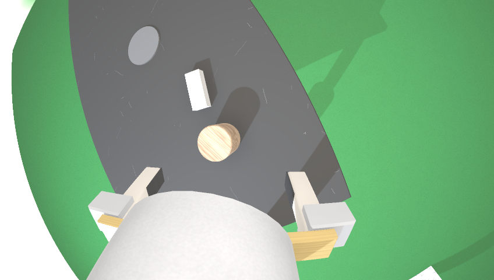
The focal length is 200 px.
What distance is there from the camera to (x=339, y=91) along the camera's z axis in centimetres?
100.6

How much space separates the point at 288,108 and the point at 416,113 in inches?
45.72

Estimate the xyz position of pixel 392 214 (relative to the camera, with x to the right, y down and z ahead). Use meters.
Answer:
(0.994, 0.508, 1.026)

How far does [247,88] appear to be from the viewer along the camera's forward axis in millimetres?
341

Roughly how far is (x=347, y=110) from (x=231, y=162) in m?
0.905

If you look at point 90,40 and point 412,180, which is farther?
point 412,180

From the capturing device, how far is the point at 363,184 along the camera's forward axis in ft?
3.431

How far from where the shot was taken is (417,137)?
93.3 cm

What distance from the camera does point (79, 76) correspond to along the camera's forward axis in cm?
42.3

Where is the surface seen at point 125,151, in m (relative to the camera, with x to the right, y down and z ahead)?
(-0.293, 0.027, 0.414)

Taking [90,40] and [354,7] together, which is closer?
[90,40]

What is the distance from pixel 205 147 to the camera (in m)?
0.307

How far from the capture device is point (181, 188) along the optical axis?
39.5cm

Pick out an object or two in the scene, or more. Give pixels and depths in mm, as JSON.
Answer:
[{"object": "block", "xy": [197, 90], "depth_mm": 334}, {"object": "coaster", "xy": [143, 45], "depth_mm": 364}, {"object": "cylinder", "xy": [218, 141], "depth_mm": 301}]

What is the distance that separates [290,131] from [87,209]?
7.738 feet

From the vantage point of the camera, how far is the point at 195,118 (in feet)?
1.204

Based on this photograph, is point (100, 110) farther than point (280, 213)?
Yes

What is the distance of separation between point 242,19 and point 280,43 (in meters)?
0.802
